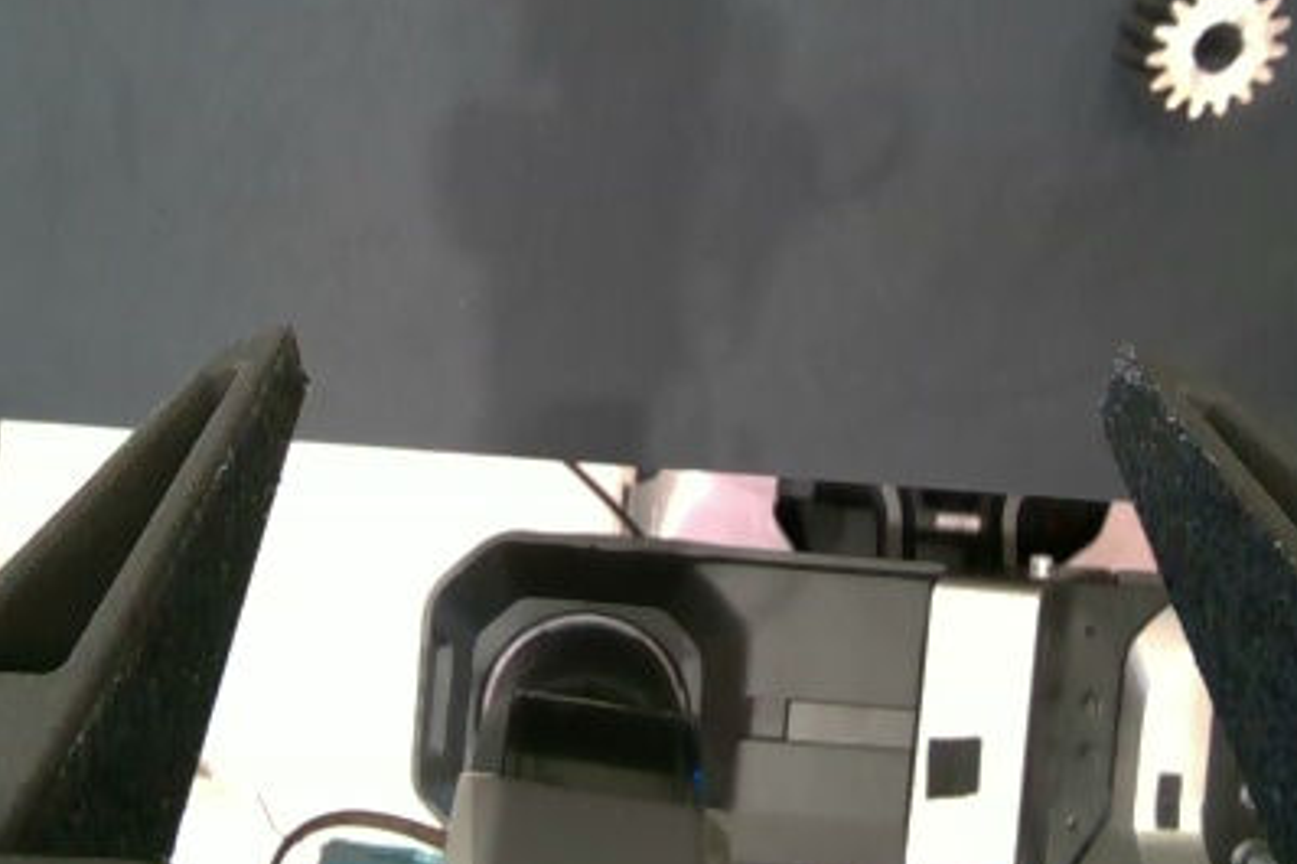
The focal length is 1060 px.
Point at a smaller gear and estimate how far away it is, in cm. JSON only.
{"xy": [1213, 47], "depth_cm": 32.8}
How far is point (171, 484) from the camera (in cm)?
9.8
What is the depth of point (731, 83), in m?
0.352
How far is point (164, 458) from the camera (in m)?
0.099
